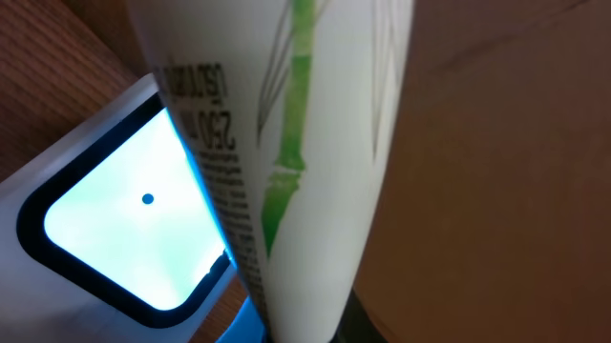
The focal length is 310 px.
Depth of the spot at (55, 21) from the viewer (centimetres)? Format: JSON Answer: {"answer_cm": 18.3}
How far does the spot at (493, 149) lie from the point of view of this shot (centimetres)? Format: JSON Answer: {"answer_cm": 18.9}
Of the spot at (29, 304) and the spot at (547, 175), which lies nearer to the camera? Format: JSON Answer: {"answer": "spot at (29, 304)"}
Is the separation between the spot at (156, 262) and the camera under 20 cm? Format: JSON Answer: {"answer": true}
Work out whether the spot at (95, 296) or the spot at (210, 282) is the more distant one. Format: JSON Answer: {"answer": "spot at (210, 282)"}
